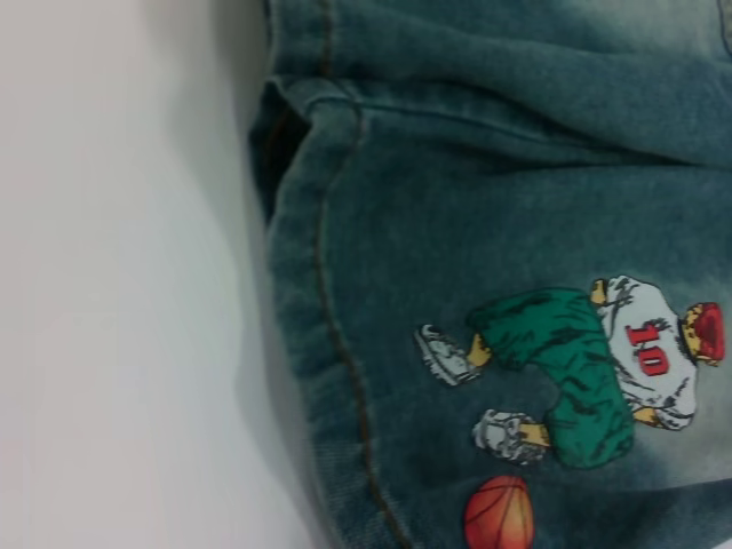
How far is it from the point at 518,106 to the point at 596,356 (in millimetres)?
88

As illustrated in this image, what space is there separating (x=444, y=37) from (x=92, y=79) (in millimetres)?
95

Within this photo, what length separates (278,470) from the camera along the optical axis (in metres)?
0.18

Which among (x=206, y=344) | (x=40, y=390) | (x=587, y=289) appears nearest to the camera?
(x=40, y=390)

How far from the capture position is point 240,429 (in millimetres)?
178

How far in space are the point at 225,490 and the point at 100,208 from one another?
7.5cm

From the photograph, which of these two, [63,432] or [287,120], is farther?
[287,120]

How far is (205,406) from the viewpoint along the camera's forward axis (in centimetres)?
17.4

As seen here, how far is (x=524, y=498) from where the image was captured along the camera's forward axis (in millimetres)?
218

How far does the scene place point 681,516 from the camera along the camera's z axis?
249mm

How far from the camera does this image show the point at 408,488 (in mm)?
194

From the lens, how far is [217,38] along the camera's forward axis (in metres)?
0.20

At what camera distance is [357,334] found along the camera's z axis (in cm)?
19.5

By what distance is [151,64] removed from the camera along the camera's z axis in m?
0.18

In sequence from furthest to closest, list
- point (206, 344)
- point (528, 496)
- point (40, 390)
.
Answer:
point (528, 496)
point (206, 344)
point (40, 390)

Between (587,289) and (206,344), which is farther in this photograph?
(587,289)

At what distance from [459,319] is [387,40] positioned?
0.281 feet

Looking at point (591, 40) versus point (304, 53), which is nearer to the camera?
point (304, 53)

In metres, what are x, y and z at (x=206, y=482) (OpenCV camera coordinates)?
(-0.037, 0.050, 0.171)

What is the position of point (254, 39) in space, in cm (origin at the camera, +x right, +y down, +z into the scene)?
(-3.0, -6.9, 20.1)

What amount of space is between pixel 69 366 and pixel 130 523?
38 mm

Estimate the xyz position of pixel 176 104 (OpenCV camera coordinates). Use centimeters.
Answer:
(-4.8, -4.6, 18.5)

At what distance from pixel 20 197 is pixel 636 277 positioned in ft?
0.71
